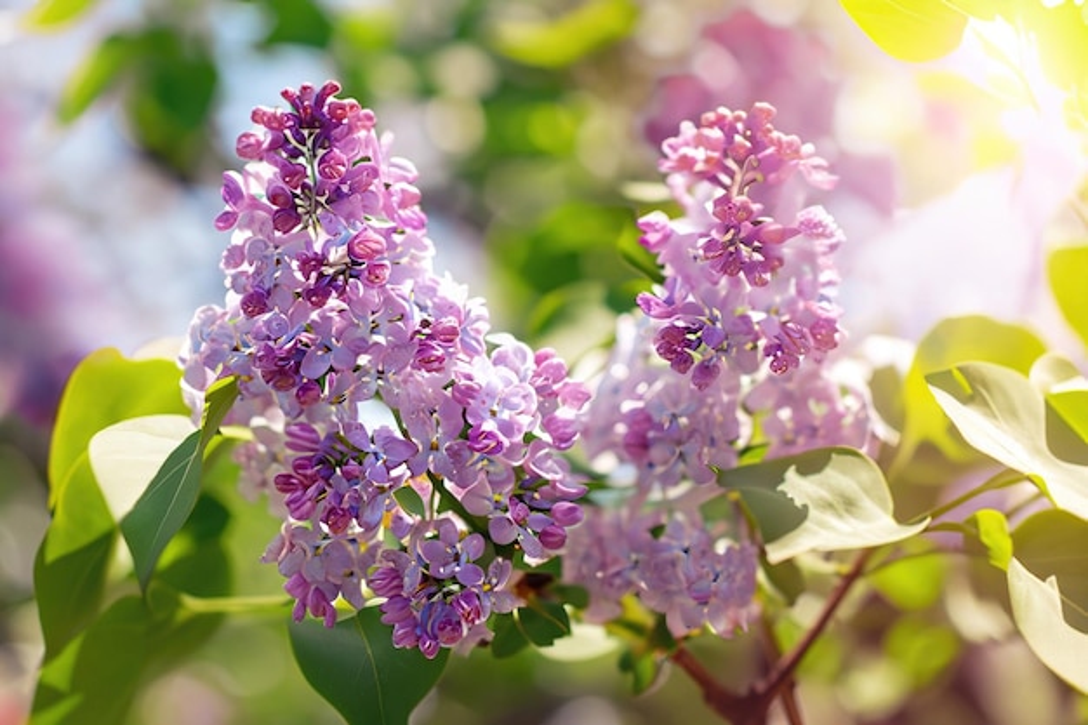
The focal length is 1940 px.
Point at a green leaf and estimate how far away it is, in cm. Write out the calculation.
Position in the image: (174, 487)
Edge pixels: (136, 576), (232, 378)
Size in the image = √((232 − 136)² + (576 − 378)²) = 220 px
True size ≈ 5.3 cm
Depth = focal length × true size ÷ size in the image = 1940 × 5.3 ÷ 220 = 46.7 cm
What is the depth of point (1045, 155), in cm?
64.7
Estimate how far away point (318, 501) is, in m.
0.465
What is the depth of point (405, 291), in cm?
46.9
